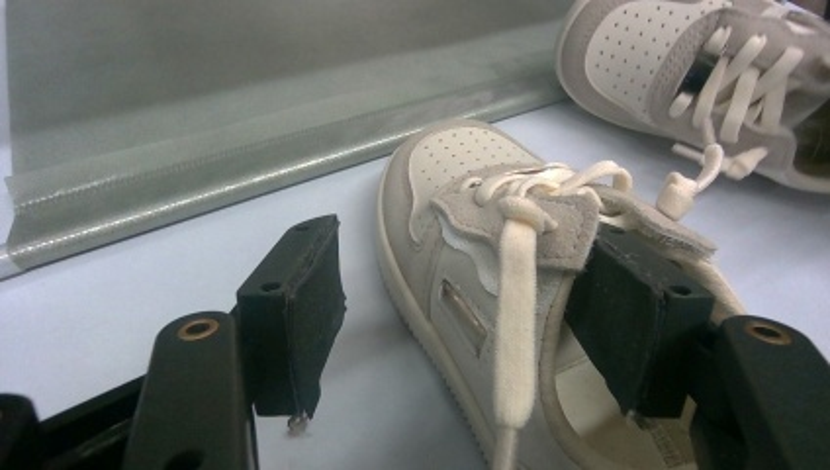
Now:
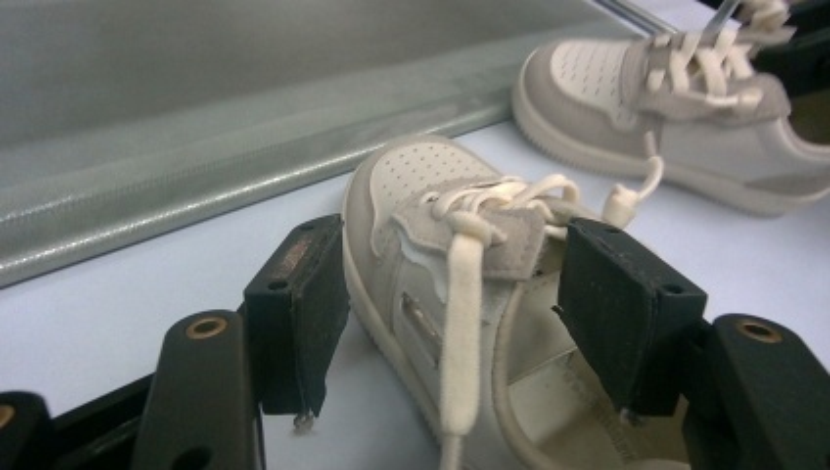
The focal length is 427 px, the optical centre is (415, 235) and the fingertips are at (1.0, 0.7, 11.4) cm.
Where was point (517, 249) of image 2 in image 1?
[569, 237]
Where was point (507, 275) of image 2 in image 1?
[559, 263]
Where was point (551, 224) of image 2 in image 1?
[601, 212]
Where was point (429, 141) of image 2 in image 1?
[469, 126]
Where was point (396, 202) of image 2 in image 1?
[436, 187]
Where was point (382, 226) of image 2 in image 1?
[421, 211]
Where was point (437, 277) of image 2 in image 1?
[480, 264]
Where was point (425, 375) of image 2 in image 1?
[464, 363]
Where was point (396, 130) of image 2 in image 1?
[433, 114]
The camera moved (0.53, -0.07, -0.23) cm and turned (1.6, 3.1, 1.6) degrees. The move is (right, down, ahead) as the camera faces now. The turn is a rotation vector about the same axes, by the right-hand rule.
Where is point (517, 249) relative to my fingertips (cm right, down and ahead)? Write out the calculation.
Same point in image 1: (569, 237)
Lens distortion: small
With the camera's turn undone = (569, 237) rotated by (-1.6, -3.1, -1.6) degrees = (544, 245)
Parallax in x = 544 − 517 = 27 px
Pixels from centre = 544 − 415 = 129 px
Depth = (focal length × move right − pixels from centre × move ahead) ÷ parallax = (427 × 0.53 − 129 × (-0.23)) ÷ 27 = (226.31 − (-29.67)) ÷ 27 = 255.98 ÷ 27 = 9.5 cm
Right of the camera = (x − centre x) × depth ÷ focal length = (517 − 415) × 9.5 ÷ 427 = 2.3 cm
Down from the camera = (y − centre y) × depth ÷ focal length = (249 − 235) × 9.5 ÷ 427 = 0.3 cm
Offset = (right, down, depth) − fingertips = (2.3, 0.3, 9.5) − (1.0, 0.7, 11.4) = (1.3, -0.4, -1.9) cm
Would the fingertips close on that exact spot? yes
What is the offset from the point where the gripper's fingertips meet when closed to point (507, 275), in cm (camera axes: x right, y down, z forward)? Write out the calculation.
Same point in image 1: (559, 263)
Lens distortion: small
With the camera's turn undone = (559, 263) rotated by (-1.6, -3.1, -1.6) degrees = (535, 271)
Parallax in x = 535 − 507 = 28 px
Pixels from centre = 535 − 415 = 120 px
Depth = (focal length × move right − pixels from centre × move ahead) ÷ parallax = (427 × 0.53 − 120 × (-0.23)) ÷ 28 = (226.31 − (-27.6)) ÷ 28 = 253.91 ÷ 28 = 9.1 cm
Right of the camera = (x − centre x) × depth ÷ focal length = (507 − 415) × 9.1 ÷ 427 = 2.0 cm
Down from the camera = (y − centre y) × depth ÷ focal length = (275 − 235) × 9.1 ÷ 427 = 0.9 cm
Offset = (right, down, depth) − fingertips = (2.0, 0.9, 9.1) − (1.0, 0.7, 11.4) = (1.0, 0.2, -2.3) cm
Would the fingertips close on that exact spot? yes
